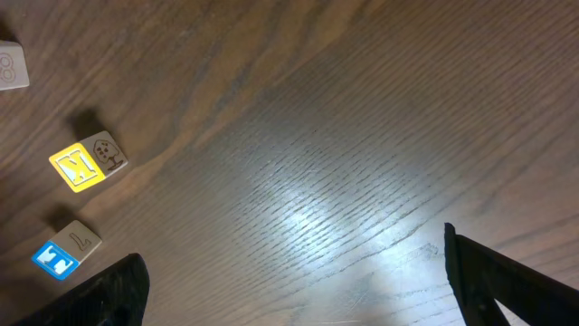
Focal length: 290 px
How far are you from the blue-faced cube at (67, 249)? Measure from the fingertips.
23.0 cm.
How far in the gripper's pointing direction does the yellow cube at (73, 162) lie beyond the fingertips?
11.2 cm.
In the photo, does the yellow cube at (73, 162) appear to the left of the hand? (Y/N)
Y.
is the wooden cube at (16, 69) more right than the gripper fingers
(Y/N)
N.
